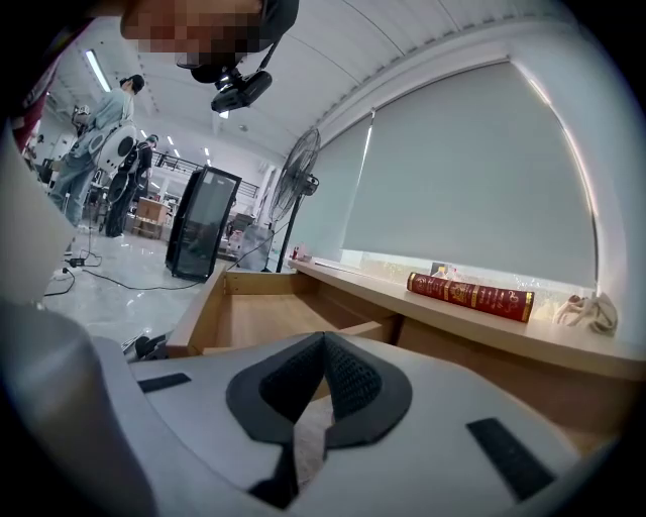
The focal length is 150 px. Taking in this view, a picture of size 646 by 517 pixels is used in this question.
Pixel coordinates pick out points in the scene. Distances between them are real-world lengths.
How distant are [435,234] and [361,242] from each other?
1.917ft

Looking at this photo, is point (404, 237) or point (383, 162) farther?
point (383, 162)

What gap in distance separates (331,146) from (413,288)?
267.8 centimetres

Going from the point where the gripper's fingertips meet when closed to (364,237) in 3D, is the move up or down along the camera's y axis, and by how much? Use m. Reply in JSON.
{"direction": "up", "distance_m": 0.200}

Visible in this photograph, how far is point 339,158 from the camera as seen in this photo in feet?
6.297

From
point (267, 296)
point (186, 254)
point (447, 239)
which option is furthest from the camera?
point (186, 254)

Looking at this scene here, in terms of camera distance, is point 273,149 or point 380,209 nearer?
point 380,209

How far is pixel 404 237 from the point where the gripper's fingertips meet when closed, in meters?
1.015

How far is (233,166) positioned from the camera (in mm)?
5164

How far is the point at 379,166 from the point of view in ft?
4.196

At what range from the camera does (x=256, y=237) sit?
8.483 ft

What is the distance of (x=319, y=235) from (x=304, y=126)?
2.359 meters

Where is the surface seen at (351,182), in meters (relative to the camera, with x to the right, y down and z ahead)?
(0.290, -0.802, 1.563)

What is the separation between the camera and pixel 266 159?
3351 millimetres

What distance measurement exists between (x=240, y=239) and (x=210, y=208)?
1.970m

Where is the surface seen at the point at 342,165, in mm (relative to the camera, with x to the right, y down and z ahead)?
(226, -1173, 1802)

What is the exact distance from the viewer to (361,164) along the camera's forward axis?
4.897 feet

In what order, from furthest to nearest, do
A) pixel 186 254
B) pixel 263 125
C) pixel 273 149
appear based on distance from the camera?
pixel 273 149
pixel 263 125
pixel 186 254

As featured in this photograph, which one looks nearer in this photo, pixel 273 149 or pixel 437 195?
pixel 437 195

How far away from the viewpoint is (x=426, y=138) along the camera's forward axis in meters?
0.903

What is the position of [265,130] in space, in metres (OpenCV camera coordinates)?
(-1.287, -2.706, 2.636)

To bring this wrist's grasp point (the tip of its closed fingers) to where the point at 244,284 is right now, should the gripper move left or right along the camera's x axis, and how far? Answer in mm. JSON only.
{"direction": "left", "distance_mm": 214}

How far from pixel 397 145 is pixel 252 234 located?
8.141 ft

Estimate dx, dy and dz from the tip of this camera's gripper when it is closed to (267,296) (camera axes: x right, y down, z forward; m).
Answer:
(-0.156, 0.064, 0.304)

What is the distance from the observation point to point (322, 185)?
211.2 centimetres

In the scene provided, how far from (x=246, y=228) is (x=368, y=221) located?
2162 mm

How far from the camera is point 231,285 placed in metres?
0.370
